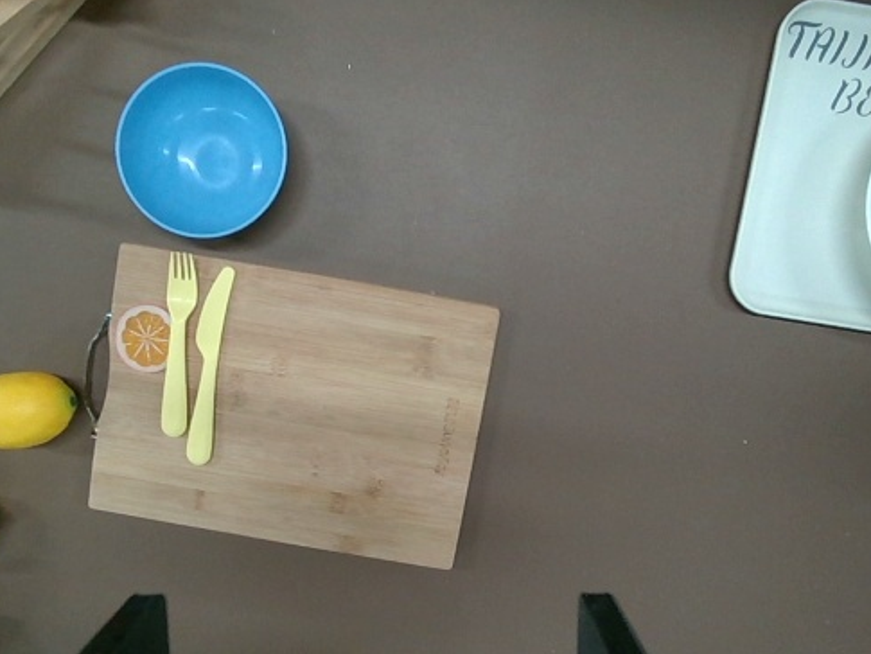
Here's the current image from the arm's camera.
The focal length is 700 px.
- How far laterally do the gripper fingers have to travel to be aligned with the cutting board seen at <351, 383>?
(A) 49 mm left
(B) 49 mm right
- A
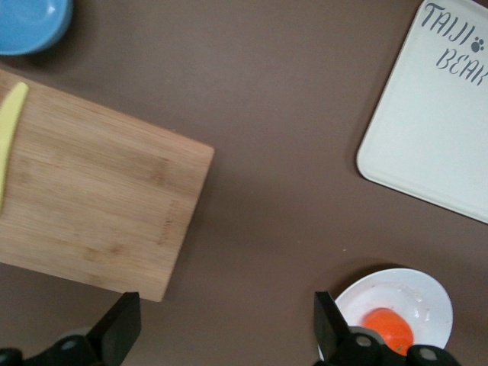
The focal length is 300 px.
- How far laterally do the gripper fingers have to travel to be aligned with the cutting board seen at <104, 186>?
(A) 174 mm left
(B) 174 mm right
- A
